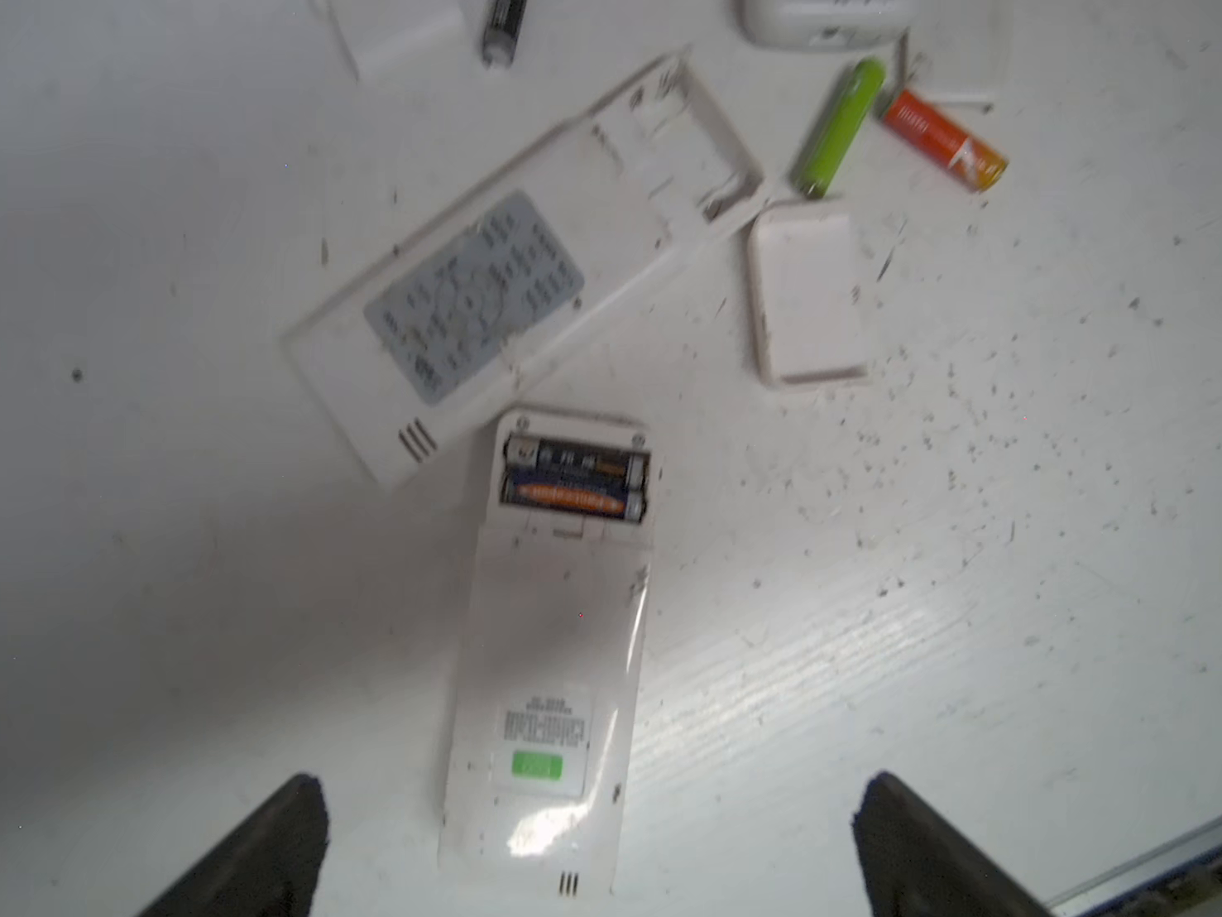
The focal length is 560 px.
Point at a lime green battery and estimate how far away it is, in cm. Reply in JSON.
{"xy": [863, 79], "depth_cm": 18.1}
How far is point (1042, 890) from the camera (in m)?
0.187
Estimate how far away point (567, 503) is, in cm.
17.4
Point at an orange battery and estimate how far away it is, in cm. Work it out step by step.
Location: (940, 138)
Endpoints: (892, 101), (997, 180)
Apparent size = sqrt((997 - 892)^2 + (180 - 101)^2) = 131 px
True size ≈ 4.2 cm
Depth = focal length * true size / apparent size = 560 * 4.2 / 131 = 18.0 cm
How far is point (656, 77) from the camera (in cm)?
18.6
